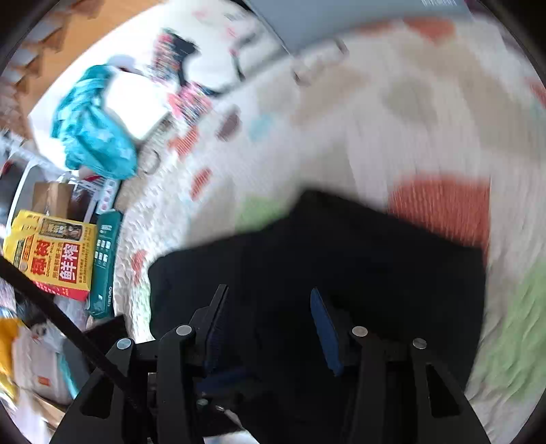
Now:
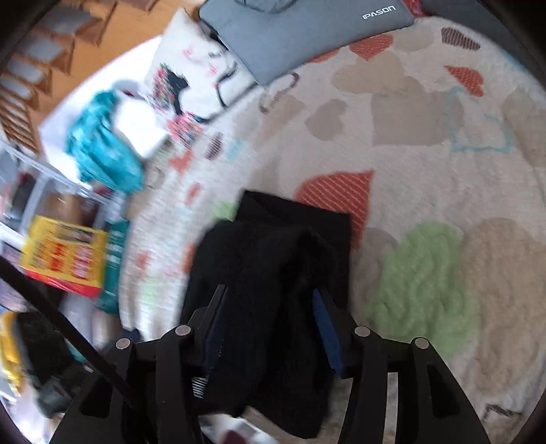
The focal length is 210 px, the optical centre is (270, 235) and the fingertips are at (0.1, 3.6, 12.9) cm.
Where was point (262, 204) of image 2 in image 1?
[332, 210]
